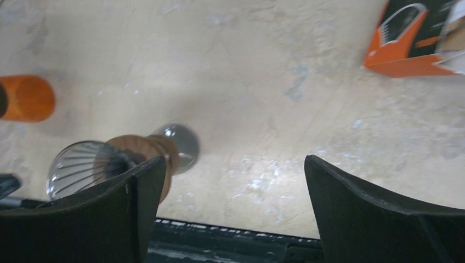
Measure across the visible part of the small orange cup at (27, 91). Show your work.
Actual span ≈ 8.2 cm
Opposite edges: (27, 75), (27, 121)
Apparent span = 121 - 75 = 46 px
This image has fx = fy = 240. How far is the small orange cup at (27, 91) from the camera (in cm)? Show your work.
Depth = focal length × actual span / apparent span = 240 × 8.2 / 46 = 42.8 cm
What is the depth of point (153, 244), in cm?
45.5
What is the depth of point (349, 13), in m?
0.354
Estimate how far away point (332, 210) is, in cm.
10.7
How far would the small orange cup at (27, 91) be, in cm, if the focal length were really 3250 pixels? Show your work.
Depth = focal length × actual span / apparent span = 3250 × 8.2 / 46 = 579.3 cm
